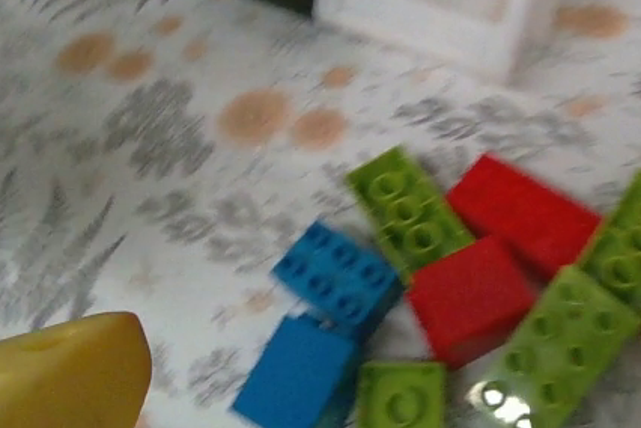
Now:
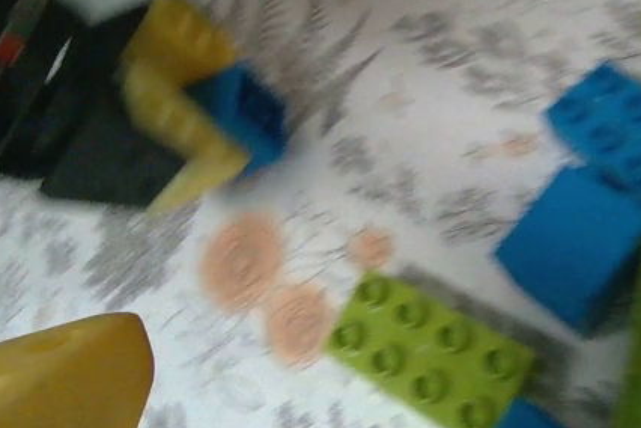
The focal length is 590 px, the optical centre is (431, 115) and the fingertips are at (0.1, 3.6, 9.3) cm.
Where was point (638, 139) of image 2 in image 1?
[346, 281]
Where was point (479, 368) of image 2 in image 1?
out of view
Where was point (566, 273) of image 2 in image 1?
[291, 409]
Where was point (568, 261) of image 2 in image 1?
[292, 398]
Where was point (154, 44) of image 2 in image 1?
out of view
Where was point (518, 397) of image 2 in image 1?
out of view
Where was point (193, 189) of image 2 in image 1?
out of view
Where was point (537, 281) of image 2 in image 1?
[275, 420]
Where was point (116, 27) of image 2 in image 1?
out of view
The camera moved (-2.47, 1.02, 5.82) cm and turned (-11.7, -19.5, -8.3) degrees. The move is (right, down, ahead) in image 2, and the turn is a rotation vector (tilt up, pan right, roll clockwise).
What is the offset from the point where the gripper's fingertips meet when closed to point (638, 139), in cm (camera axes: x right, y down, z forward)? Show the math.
Match in image 1: (346, 281)
Lens distortion: small
Corrected for the turn = (346, 281) rotated by (11.7, 19.5, 8.3) degrees = (534, 157)
Parallax in x = 534 − 638 = -104 px
Pixels from centre = 534 − 431 = 103 px
Depth = (focal length × move right − pixels from centre × move ahead) ÷ parallax = (590 × (-2.47) − 103 × 5.82) ÷ (-104) = (-1457.3 − 599.46) ÷ (-104) = -2056.76 ÷ (-104) = 19.8 cm
Right of the camera = (x − centre x) × depth ÷ focal length = (638 − 431) × 19.8 ÷ 590 = 6.9 cm
Down from the camera = (y − centre y) × depth ÷ focal length = (139 − 115) × 19.8 ÷ 590 = 0.8 cm
Offset = (right, down, depth) − fingertips = (6.9, 0.8, 19.8) − (0.1, 3.6, 9.3) = (6.8, -2.8, 10.5) cm
Between the fingers? no
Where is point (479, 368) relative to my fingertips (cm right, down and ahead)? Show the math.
Match in image 1: out of view, so can't triangulate
Estimated depth ≈ 17.0 cm
Right of the camera = (x − centre x) × depth ÷ focal length = (479 − 431) × 17.0 ÷ 590 = 1.4 cm
Down from the camera = (y − centre y) × depth ÷ focal length = (368 − 115) × 17.0 ÷ 590 = 7.3 cm
Offset = (right, down, depth) − fingertips = (1.4, 7.3, 17.0) − (0.1, 3.6, 9.3) = (1.3, 3.7, 7.7) cm
Between the fingers? no
